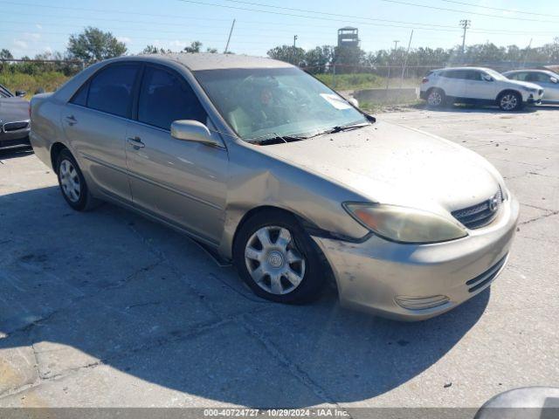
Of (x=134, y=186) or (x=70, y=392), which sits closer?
(x=70, y=392)

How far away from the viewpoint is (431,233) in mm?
2816

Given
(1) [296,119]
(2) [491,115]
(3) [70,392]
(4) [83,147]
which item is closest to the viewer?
(3) [70,392]

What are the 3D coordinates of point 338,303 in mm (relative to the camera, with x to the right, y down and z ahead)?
(409, 651, 3424)

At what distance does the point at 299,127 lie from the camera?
12.5ft

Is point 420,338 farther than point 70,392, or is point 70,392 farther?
point 420,338

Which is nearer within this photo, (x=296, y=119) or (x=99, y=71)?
(x=296, y=119)

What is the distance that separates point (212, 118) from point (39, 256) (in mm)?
1958

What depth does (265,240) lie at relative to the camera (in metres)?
3.31

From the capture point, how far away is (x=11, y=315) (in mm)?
3264

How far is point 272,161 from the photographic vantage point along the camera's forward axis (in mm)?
3219

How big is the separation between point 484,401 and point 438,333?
623 mm

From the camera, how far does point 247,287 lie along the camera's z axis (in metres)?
3.63

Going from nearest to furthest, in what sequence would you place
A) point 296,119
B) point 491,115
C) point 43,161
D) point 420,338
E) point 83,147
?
point 420,338 → point 296,119 → point 83,147 → point 43,161 → point 491,115

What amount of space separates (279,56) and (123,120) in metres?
27.8

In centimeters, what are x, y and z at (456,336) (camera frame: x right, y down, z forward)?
(109, 79, 305)

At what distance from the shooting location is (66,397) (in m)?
2.52

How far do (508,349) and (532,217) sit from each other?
2.80 metres

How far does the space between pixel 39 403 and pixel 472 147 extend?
28.7 feet

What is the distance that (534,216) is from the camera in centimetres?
529

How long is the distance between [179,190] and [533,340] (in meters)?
2.62

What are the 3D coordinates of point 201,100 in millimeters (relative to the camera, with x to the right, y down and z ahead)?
(-590, -820, 3723)

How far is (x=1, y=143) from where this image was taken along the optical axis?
7.79 metres
